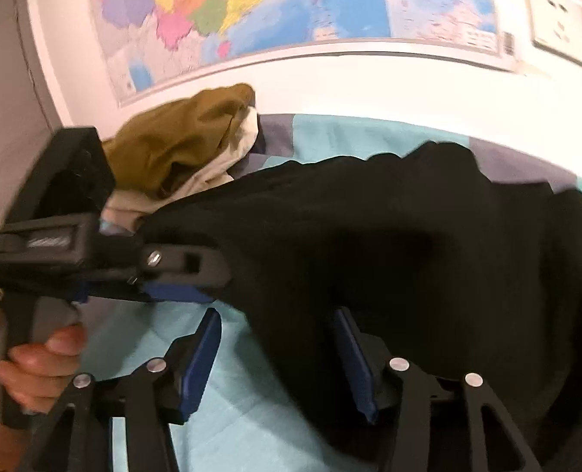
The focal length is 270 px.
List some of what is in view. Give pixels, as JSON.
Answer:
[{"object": "wall map", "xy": [257, 8]}]

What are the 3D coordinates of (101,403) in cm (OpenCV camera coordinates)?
(-5.8, 5.1, 5.4)

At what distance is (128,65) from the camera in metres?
0.499

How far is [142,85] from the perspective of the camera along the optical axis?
0.527 meters

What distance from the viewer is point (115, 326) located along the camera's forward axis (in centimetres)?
19.0

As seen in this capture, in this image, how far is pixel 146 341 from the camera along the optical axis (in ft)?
0.576

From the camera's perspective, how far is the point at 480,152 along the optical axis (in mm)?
253

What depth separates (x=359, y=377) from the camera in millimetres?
77

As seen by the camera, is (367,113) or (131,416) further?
(367,113)

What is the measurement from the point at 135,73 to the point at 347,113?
56.1 cm

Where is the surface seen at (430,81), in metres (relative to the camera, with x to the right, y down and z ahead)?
(0.168, -0.187, 0.248)

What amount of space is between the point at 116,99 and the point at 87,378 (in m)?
0.897

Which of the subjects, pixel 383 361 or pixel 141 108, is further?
pixel 141 108

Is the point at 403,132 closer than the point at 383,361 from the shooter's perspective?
No

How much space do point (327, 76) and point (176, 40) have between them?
1.074 feet

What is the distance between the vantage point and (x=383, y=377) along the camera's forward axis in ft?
0.235

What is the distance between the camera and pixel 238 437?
119mm

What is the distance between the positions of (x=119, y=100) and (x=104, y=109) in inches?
6.54
